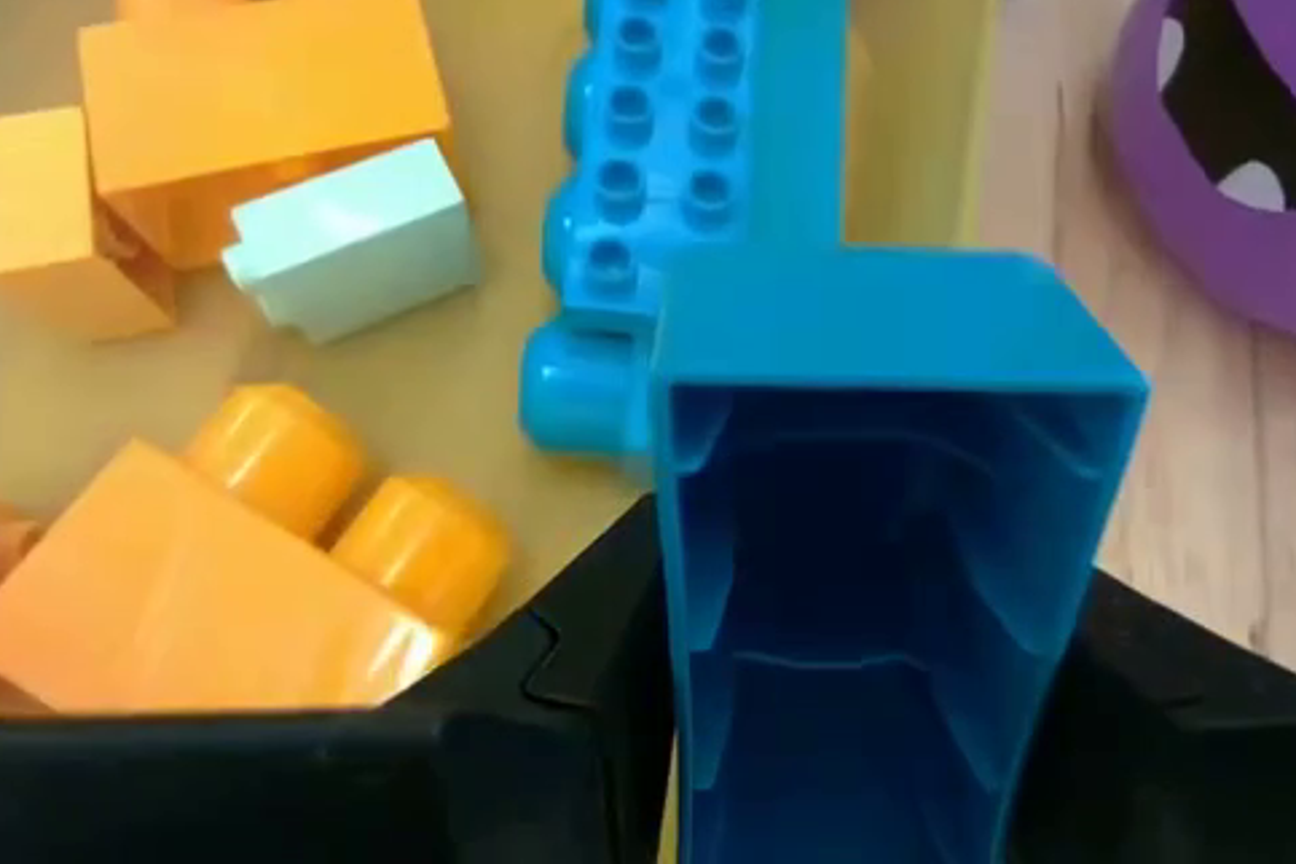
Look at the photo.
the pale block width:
1.6 inches
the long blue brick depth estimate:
6.3 inches
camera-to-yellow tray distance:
8.4 inches
